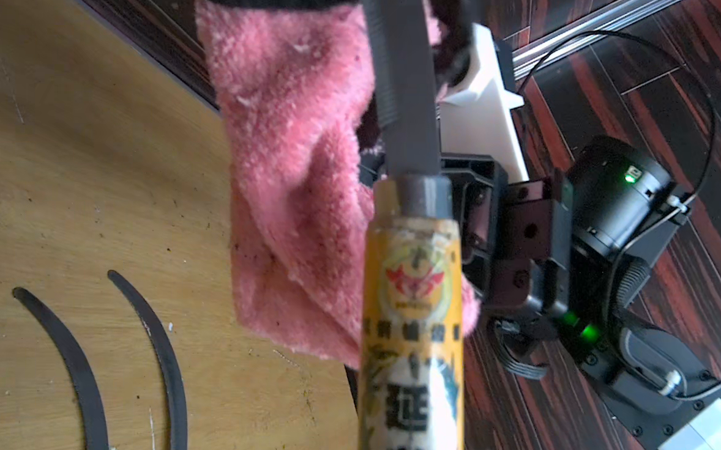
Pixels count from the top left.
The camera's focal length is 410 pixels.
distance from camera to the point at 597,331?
Around 231 millimeters
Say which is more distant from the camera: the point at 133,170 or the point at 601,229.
The point at 133,170
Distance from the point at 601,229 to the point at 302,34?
Around 195 millimeters
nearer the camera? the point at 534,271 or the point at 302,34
The point at 302,34
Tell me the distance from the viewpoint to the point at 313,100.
Around 120 millimeters
